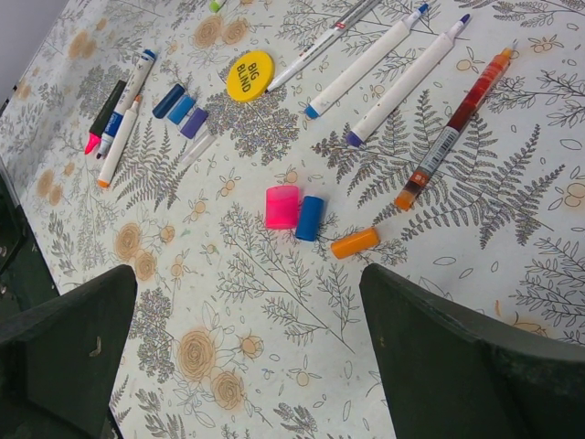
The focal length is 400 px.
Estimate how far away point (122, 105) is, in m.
0.45
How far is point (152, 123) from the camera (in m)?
0.43
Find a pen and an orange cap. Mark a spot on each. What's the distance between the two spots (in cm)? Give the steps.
Pen: pixel (494, 70), depth ≈ 24.0 cm
Orange cap: pixel (363, 240), depth ≈ 26.0 cm
Gap in the image plane ≈ 12.9 cm
Depth gap = 26.0 − 24.0 = 2.0 cm
Total distance = √(gap in the image plane² + depth gap²) = √(12.9² + 2.0²) = 13.1 cm
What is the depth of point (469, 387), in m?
0.08
